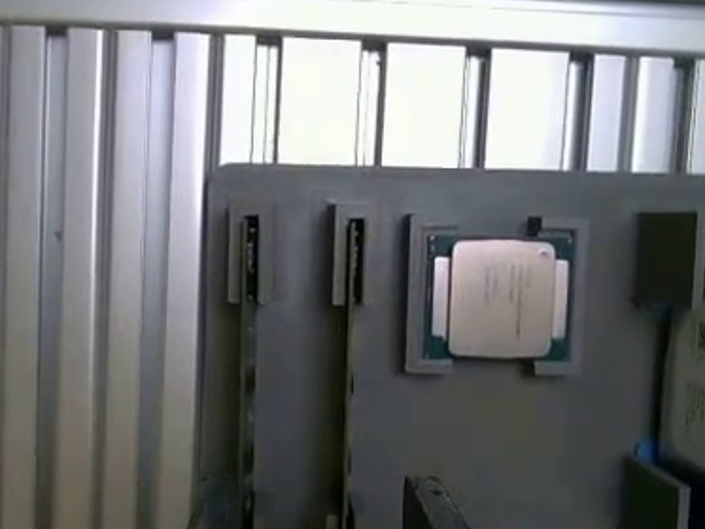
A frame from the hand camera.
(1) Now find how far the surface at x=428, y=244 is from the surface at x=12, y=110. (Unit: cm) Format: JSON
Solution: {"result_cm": 16.1}
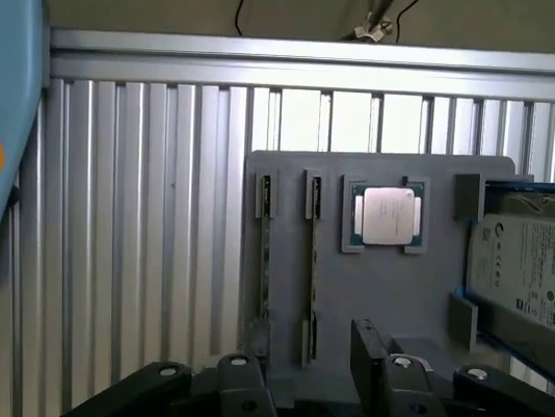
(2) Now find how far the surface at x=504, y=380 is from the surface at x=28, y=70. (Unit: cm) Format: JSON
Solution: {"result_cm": 30.8}
